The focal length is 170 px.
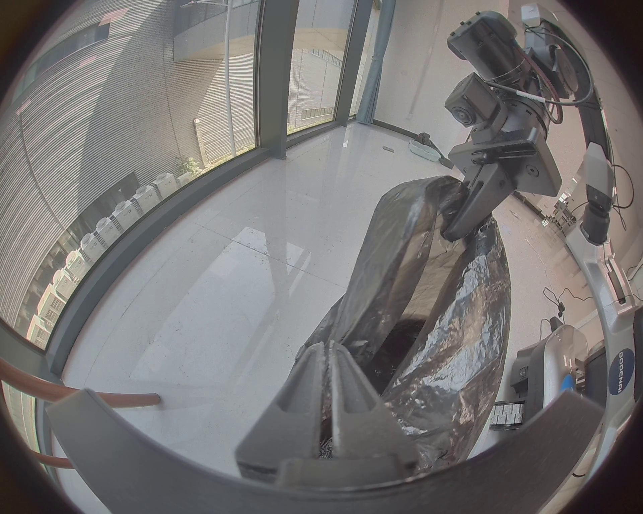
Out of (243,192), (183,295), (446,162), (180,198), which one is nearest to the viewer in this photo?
(183,295)

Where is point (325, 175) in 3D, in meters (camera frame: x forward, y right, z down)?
(0.947, 0.021, -0.466)

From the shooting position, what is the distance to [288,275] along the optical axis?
49.7 centimetres

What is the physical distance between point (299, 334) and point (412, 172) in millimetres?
1431

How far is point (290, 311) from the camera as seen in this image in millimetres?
429

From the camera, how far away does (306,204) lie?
0.733 m

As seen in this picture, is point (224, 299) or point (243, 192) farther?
point (243, 192)

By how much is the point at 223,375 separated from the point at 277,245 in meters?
0.401

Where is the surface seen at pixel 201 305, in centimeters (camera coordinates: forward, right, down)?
(39.0, -31.4, 12.8)

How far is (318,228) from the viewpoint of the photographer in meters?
0.648

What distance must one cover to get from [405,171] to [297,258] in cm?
122.1

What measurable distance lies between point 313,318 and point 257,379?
19.5 centimetres

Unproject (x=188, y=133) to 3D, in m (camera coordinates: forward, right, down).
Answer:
(0.474, -0.513, -0.470)

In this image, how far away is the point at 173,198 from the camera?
1.777 feet

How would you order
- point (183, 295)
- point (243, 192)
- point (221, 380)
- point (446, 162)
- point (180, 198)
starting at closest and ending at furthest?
point (221, 380) < point (183, 295) < point (180, 198) < point (243, 192) < point (446, 162)

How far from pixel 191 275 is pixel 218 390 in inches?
12.56

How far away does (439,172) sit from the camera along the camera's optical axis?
1.395 m

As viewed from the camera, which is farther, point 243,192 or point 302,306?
point 243,192

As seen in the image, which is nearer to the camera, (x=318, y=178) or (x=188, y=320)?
(x=188, y=320)

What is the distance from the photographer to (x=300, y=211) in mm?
695

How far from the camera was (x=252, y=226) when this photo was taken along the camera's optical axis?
60.0 cm

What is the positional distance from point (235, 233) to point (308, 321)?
391 mm

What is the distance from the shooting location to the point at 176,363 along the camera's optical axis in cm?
28.5
